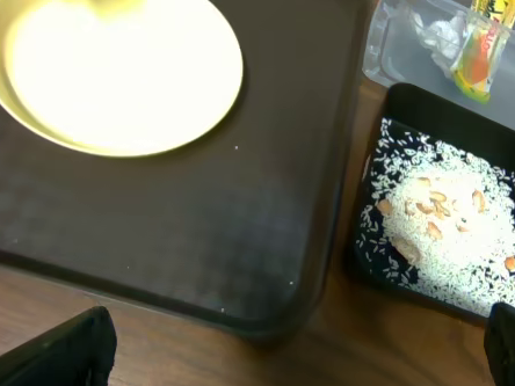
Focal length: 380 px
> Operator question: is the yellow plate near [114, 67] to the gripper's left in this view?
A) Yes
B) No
A)
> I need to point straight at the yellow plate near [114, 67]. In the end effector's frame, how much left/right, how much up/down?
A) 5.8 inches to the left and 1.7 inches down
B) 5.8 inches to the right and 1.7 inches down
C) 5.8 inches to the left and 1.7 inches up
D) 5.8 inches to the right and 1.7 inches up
C)
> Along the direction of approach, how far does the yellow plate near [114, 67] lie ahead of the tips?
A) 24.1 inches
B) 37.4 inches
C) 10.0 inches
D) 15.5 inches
C)
